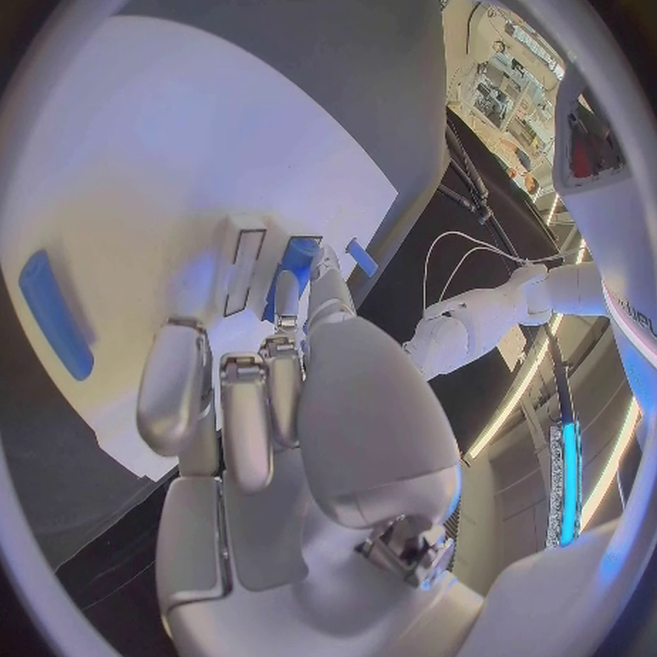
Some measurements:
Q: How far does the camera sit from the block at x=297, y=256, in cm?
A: About 12.2 cm from the camera.
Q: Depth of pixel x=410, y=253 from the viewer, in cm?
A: About 67.7 cm from the camera.
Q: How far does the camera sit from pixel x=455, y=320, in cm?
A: Looks like 30.1 cm.
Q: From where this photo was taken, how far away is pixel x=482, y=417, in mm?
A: About 892 mm.
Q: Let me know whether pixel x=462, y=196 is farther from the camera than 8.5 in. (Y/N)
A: Y
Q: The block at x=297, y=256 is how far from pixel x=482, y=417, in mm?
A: Best guess: 1307 mm.
